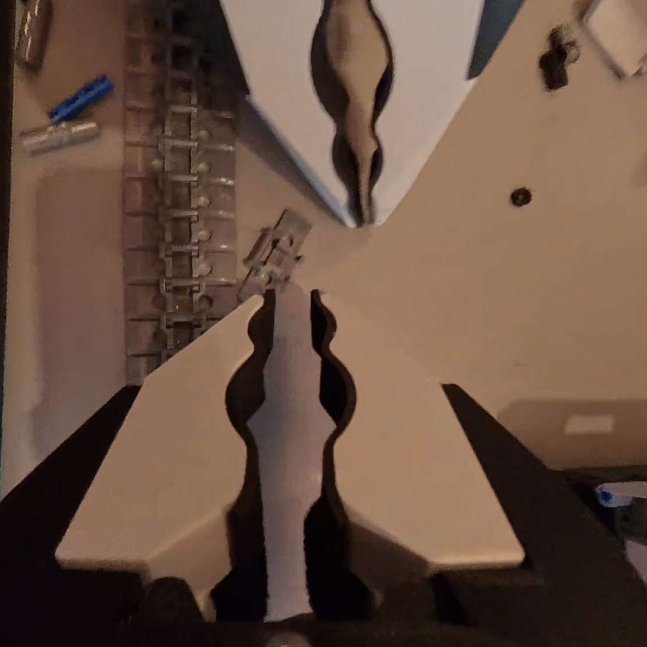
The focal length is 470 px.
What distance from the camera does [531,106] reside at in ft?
0.69

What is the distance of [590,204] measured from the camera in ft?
0.71

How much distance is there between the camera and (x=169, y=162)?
0.530 feet

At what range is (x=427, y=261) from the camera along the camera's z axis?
193mm

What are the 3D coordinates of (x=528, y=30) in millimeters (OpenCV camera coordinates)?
(87, -126, 213)

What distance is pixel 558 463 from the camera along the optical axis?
0.20 metres

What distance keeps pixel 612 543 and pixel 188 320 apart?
13.3 centimetres

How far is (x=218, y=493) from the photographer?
2.74 inches

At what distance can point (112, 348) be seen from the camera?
15.6 centimetres

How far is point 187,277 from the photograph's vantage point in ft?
0.53

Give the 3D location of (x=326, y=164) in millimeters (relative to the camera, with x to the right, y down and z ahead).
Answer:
(0, -49, 148)

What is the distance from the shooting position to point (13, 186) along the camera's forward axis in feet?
0.49

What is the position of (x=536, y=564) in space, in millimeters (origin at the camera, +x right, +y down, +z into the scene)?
(28, 33, 64)
